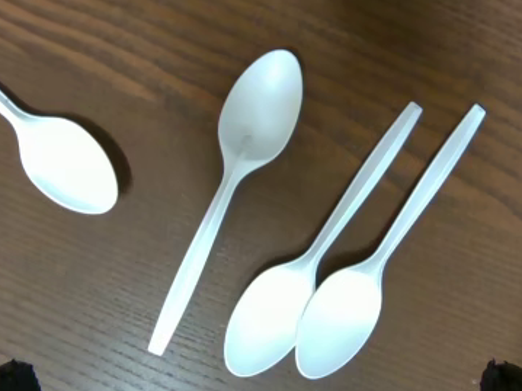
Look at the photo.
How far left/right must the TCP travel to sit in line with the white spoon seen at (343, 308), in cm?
4.6 cm right
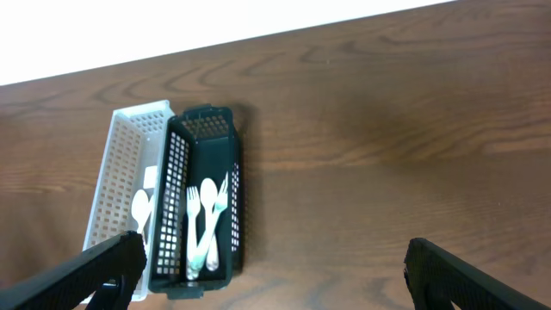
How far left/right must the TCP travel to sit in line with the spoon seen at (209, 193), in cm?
11.9 cm left
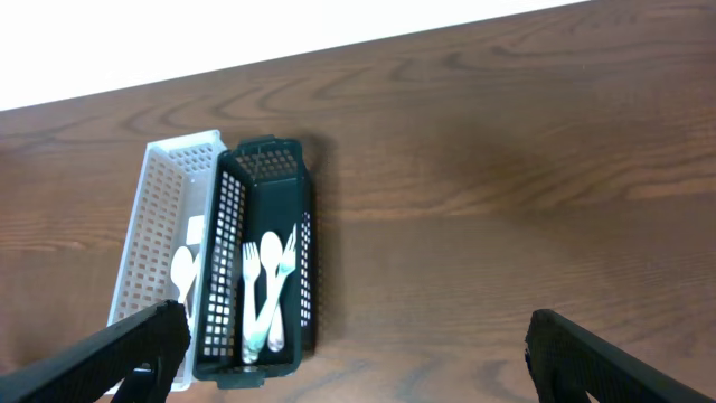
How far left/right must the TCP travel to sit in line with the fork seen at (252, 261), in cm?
14.8 cm left
